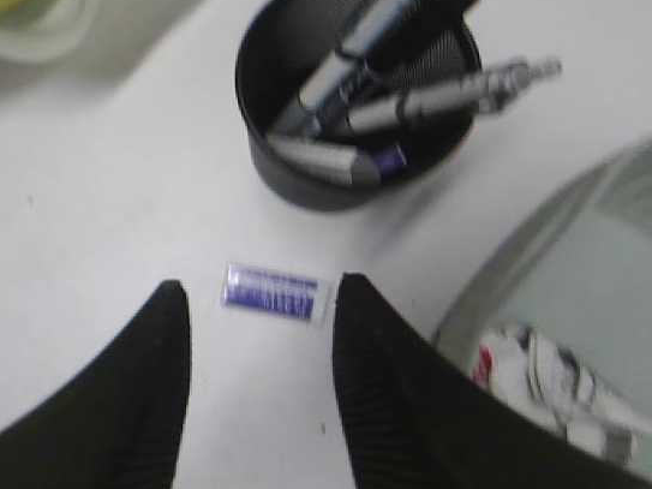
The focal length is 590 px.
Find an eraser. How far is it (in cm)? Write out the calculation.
Pixel: (275, 291)
Endpoints: (273, 315), (282, 272)
Size in pixels = √((282 − 273)² + (315 − 272)²) = 44 px
Real size ≈ 2.1 cm
Distance = focal length × real size ÷ size in pixels = 590 × 2.1 ÷ 44 = 28.2 cm
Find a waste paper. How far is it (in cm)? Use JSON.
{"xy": [539, 385], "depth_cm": 24.6}
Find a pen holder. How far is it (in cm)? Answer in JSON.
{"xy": [359, 90], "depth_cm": 21.9}
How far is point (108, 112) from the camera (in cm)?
28.9
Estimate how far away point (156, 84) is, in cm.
29.0
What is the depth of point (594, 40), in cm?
30.0
